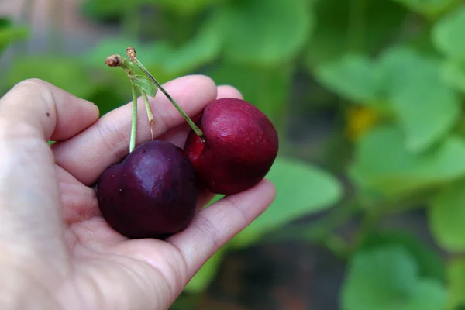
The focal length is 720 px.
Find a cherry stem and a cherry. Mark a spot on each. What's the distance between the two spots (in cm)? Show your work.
Cherry stem: at (141, 67), depth ≈ 19.2 cm
Cherry: at (149, 191), depth ≈ 19.3 cm
Offset in the image plane ≈ 3.3 cm
Depth offset = 19.3 - 19.2 = 0.1 cm
Straight-line distance = √(offset in the image plane² + depth offset²) = √(3.3² + 0.1²) = 3.3 cm
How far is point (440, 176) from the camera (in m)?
0.261
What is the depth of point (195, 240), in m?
0.206
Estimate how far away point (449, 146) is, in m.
0.280
